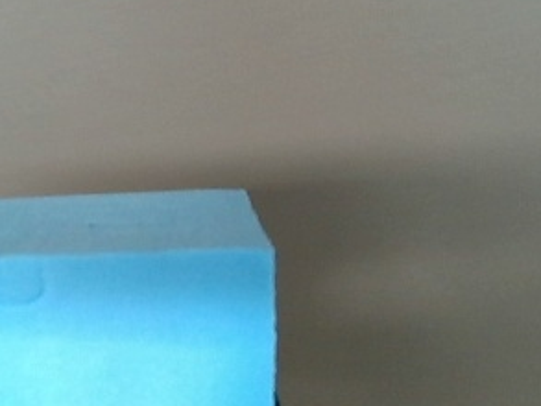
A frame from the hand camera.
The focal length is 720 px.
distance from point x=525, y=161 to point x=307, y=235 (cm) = 7.4
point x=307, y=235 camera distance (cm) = 22.8
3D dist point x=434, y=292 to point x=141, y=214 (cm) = 12.5
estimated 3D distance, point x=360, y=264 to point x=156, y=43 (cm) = 9.4
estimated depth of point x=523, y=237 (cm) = 24.3
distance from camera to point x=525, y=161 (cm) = 23.9
